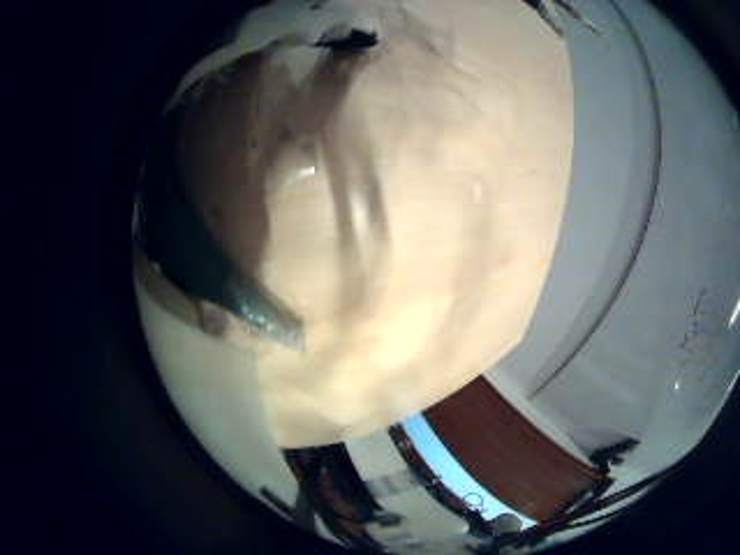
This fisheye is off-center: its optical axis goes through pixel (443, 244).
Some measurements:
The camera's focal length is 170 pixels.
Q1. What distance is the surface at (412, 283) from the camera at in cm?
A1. 9.6

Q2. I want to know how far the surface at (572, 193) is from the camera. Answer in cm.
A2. 52.8

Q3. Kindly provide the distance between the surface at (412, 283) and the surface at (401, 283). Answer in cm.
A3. 0.7

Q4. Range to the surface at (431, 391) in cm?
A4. 17.6

